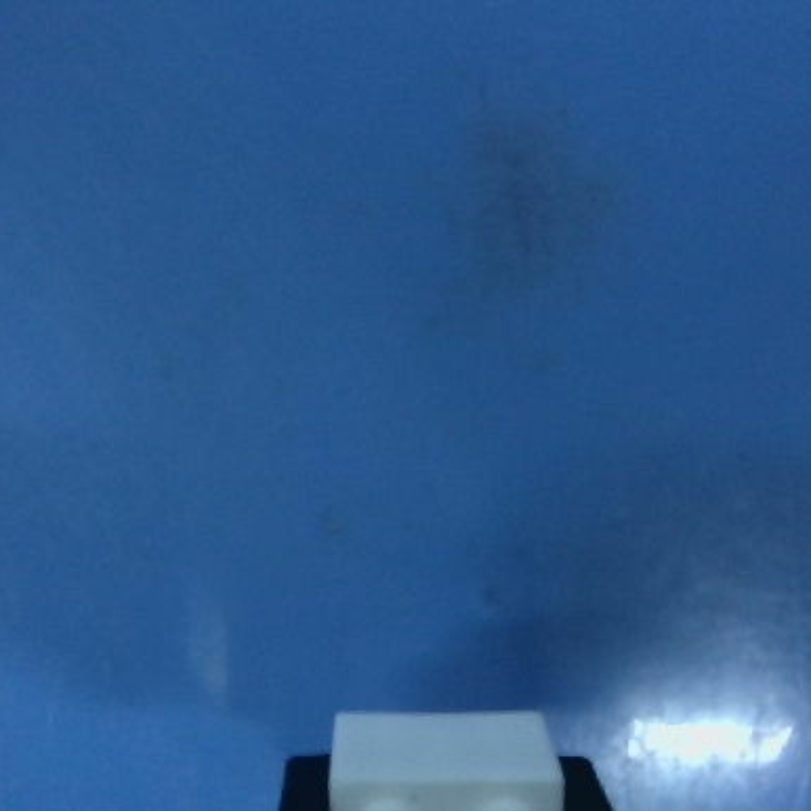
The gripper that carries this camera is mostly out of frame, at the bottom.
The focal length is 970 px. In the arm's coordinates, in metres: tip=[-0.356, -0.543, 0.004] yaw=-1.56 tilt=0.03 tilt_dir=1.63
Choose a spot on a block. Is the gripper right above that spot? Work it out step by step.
Block: at (442, 799)
Spot straight below the gripper: (446, 806)
Gap right in the picture ≈ -0.002 m
Gap up in the picture ≈ 0.015 m
Picture right, in the arm's axes = (cos(yaw), sin(yaw)) = (cos(-1.56), sin(-1.56)) = (0.011, -1.000)
Picture up, in the arm's axes = (-sin(yaw), cos(yaw)) = (1.000, 0.011)
Move = gap right × picture right + gap up × picture up = -0.002 × (0.011, -1.000) + 0.015 × (1.000, 0.011) = (0.015, 0.002) m
New position = tip + move = (-0.356, -0.543) + (0.015, 0.002) = (-0.341, -0.541) m
Distance to move = √(0.015² + 0.002²) = 0.015 m
Lined up (within 0.02 m)? 0.015 < 0.02, so yes
